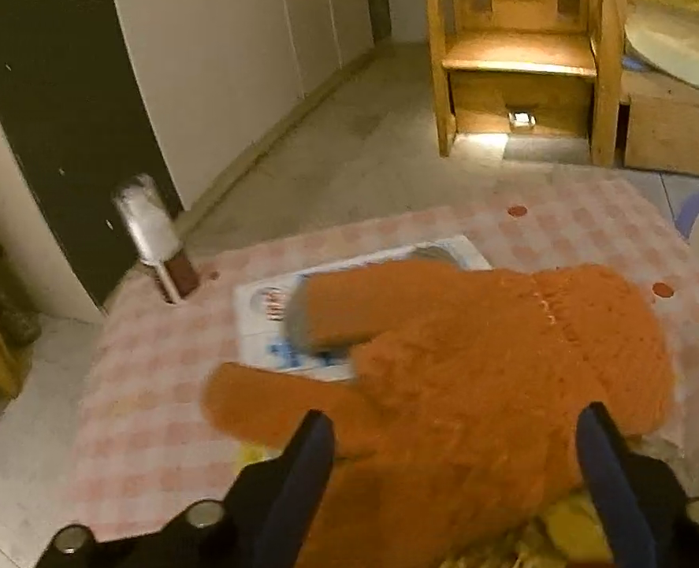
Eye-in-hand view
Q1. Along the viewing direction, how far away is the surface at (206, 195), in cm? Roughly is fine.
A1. Depth: 136cm.

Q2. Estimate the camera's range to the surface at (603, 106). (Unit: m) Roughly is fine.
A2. Roughly 1.06m.

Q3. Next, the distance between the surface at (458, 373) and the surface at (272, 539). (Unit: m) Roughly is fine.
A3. It's about 0.08m.

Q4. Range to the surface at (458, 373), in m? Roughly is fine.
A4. The camera is 0.14m from the surface at (458, 373).

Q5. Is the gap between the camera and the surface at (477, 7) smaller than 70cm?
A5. no

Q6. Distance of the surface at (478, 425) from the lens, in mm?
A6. 132mm or so.

